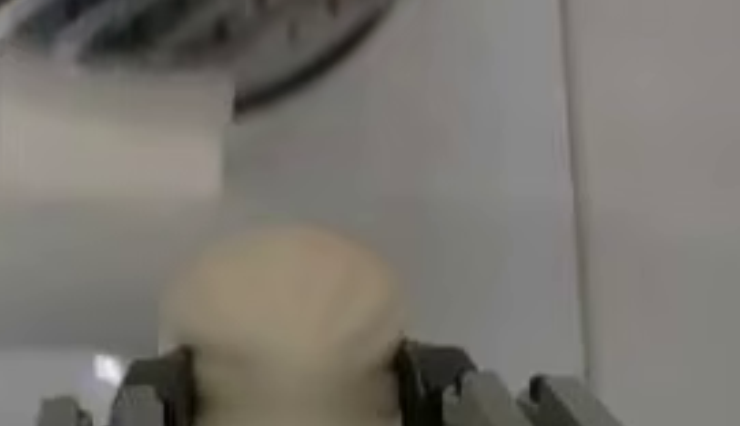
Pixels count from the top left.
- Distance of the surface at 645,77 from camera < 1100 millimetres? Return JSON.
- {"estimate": true}
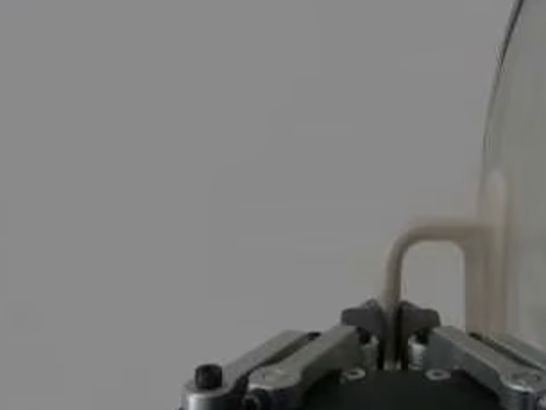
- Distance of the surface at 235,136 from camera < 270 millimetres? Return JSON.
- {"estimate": false}
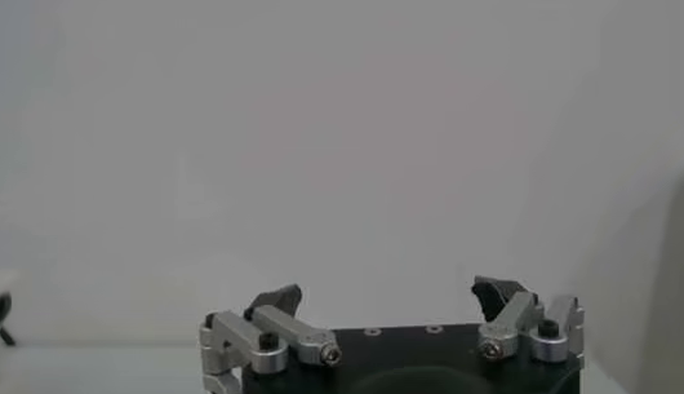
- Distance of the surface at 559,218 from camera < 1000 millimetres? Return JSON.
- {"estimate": true}
